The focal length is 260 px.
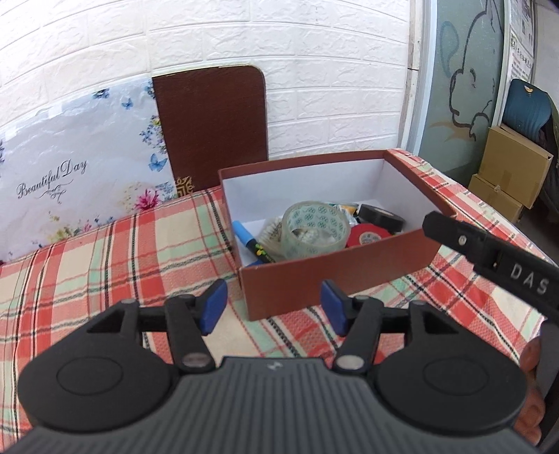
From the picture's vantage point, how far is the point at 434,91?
65.3cm

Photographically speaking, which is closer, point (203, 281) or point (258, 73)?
point (203, 281)

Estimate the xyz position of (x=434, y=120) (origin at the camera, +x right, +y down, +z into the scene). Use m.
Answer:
(0.568, -0.365, 0.731)

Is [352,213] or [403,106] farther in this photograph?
[403,106]

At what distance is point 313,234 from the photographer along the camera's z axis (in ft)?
1.186

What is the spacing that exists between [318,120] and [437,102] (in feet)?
1.666

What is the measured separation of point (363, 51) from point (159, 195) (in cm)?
57.2

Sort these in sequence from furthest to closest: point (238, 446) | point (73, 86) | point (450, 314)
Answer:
point (73, 86) > point (450, 314) > point (238, 446)

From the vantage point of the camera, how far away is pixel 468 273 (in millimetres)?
315

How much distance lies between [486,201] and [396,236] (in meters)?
1.148

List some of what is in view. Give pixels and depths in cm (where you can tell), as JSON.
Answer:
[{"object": "blue marker", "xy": [250, 243], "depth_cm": 34.2}, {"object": "brown open box", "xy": [335, 276]}, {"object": "dark brown board", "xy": [213, 126], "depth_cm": 44.8}, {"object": "black tape roll", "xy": [383, 217], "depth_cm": 35.2}, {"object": "red tape roll", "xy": [369, 238]}, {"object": "clear tape roll", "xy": [314, 227]}]

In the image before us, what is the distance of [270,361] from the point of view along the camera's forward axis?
60mm

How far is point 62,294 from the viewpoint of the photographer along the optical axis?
11.56 inches

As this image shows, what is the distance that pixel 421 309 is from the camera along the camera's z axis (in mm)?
83

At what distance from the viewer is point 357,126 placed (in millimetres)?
629

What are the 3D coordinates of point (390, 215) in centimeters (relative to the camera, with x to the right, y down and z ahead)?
(17.3, -1.4, 35.6)

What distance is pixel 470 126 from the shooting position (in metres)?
0.878

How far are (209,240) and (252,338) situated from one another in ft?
0.569
